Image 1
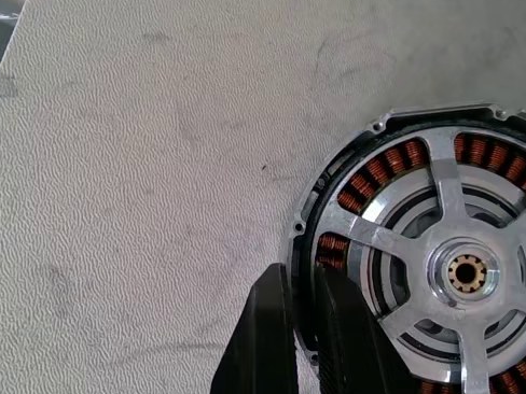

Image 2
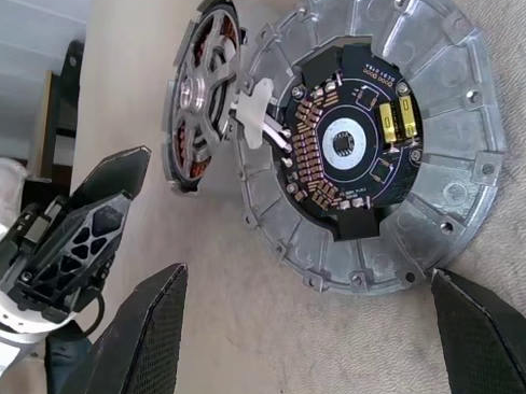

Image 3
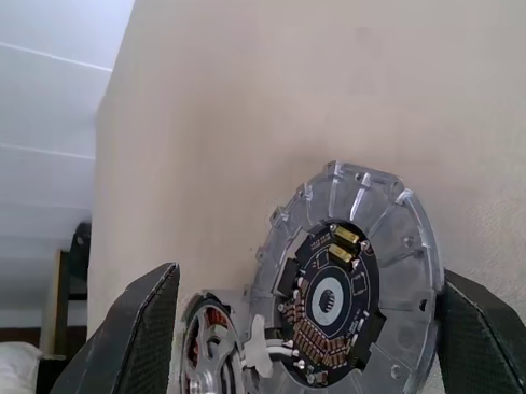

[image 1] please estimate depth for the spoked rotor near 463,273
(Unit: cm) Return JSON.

{"result_cm": 9.2}

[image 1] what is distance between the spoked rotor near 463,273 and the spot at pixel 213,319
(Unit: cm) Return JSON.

{"result_cm": 7.4}

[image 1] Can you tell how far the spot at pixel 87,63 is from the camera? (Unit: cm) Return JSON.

{"result_cm": 13.1}

